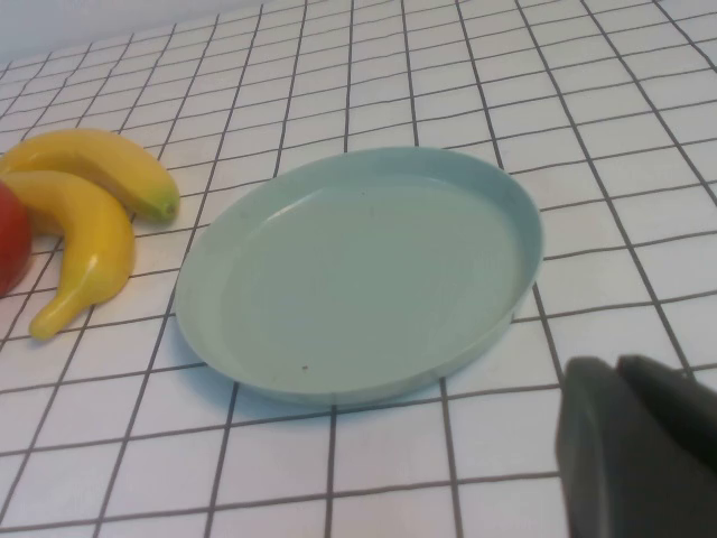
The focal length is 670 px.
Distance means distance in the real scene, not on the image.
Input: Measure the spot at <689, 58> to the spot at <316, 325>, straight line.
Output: 314 mm
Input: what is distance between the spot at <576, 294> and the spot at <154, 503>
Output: 202 mm
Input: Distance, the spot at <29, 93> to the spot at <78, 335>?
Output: 389 mm
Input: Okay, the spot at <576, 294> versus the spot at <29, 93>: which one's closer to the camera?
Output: The spot at <576, 294>
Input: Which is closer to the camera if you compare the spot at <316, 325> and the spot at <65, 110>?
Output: The spot at <316, 325>
